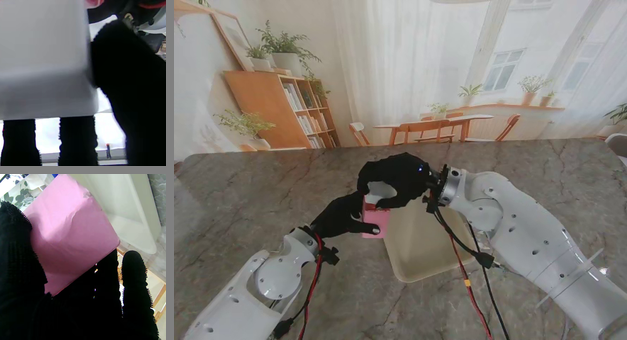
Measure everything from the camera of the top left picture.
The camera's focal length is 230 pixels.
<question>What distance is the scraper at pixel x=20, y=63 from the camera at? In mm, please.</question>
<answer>76 millimeters.</answer>
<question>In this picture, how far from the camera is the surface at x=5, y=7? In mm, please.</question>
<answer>85 millimeters.</answer>
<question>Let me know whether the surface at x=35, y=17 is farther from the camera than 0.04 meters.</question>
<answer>Yep.</answer>
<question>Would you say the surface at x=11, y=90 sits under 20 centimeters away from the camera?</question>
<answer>Yep.</answer>
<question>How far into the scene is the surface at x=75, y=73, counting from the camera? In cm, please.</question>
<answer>8 centimeters.</answer>
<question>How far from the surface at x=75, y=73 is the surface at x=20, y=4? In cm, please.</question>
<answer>3 centimeters.</answer>
